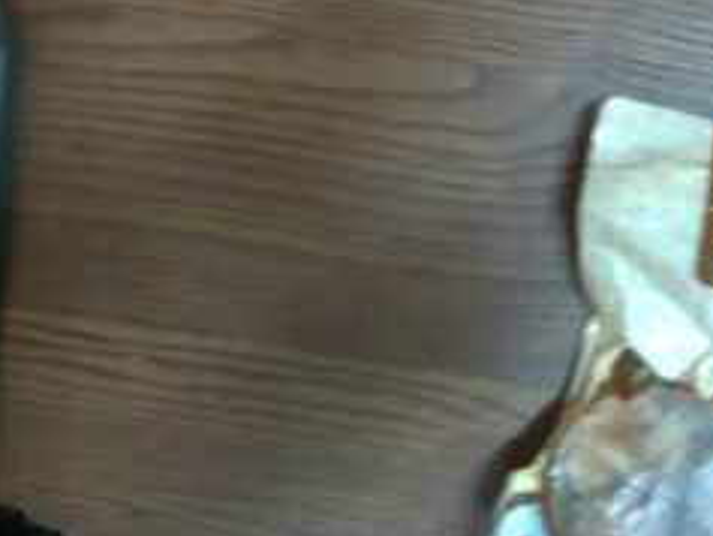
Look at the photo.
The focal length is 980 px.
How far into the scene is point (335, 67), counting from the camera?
~0.395 meters

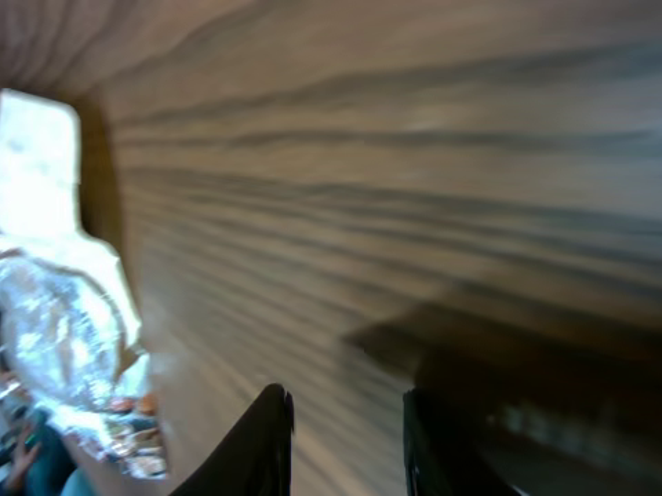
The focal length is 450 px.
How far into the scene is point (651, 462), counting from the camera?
~0.063 meters

